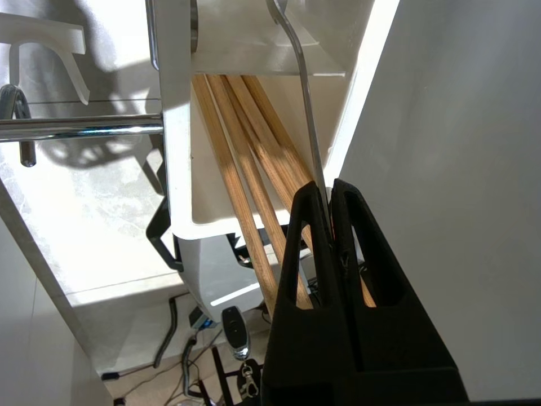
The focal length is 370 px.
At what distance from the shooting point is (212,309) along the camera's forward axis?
0.865 metres

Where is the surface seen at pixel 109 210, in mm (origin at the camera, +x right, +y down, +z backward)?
(-376, 17, -892)

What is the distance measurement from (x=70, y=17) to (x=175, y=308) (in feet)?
2.948

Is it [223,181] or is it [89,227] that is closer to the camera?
[223,181]

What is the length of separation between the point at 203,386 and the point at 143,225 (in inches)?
37.72

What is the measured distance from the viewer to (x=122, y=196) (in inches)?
34.49

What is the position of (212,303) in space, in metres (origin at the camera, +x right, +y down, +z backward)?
(-0.132, 0.230, -0.847)

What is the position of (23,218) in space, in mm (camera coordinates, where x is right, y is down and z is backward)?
(-533, 34, -837)

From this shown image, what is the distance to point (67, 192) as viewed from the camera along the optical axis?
2.702 ft

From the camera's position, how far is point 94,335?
1.221m

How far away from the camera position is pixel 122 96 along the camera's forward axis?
2.352 ft

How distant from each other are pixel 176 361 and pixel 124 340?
0.299 m

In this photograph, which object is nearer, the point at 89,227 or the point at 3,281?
the point at 3,281

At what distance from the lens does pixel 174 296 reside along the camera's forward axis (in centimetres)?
120.5

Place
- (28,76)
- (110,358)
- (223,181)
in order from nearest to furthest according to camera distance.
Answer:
(223,181)
(28,76)
(110,358)

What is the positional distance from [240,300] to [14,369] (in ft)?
1.411

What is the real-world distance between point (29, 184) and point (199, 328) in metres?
0.750

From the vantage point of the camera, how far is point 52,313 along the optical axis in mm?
886

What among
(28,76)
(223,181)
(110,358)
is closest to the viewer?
(223,181)

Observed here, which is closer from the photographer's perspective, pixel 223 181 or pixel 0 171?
pixel 223 181

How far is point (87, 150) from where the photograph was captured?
770mm

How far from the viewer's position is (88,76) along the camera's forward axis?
675 mm

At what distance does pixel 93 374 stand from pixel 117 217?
22.91 inches
